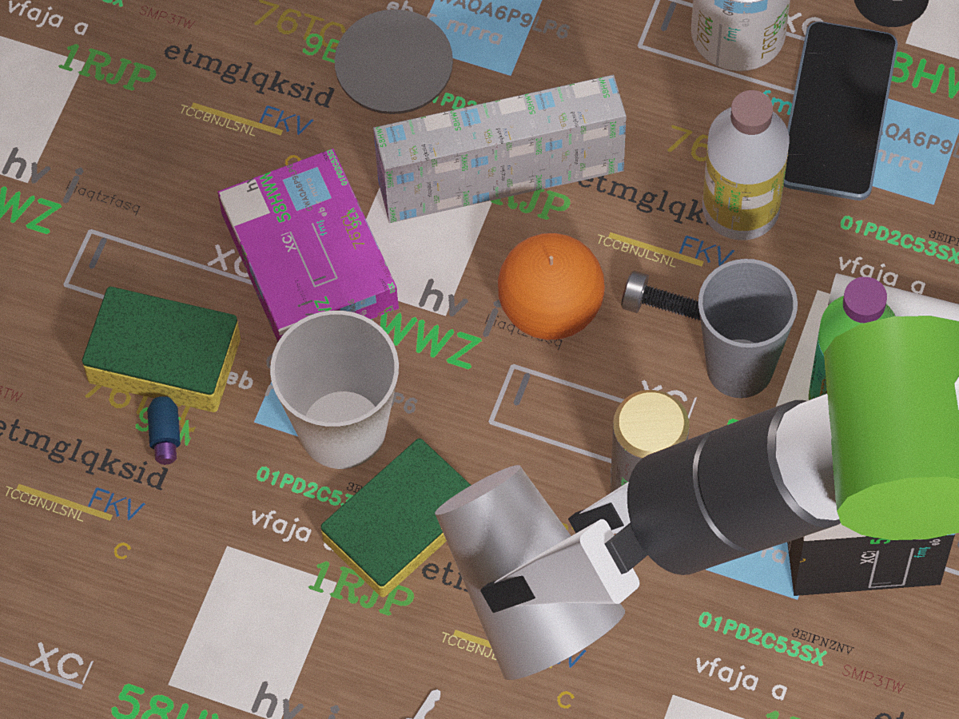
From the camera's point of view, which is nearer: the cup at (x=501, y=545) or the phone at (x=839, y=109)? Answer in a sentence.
Between the cup at (x=501, y=545) and the phone at (x=839, y=109), the one more in the foreground is the cup.
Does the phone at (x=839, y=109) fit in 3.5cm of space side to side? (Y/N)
N
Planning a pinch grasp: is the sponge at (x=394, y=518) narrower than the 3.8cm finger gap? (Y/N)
N
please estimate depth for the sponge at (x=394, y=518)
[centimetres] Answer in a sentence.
The picture puts the sponge at (x=394, y=518) at a depth of 243cm.
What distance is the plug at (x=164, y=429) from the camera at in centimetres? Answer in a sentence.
The plug at (x=164, y=429) appears at a camera distance of 246cm.
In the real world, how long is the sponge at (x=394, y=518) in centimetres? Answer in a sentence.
In the real world, the longest dimension of the sponge at (x=394, y=518) is about 10cm.
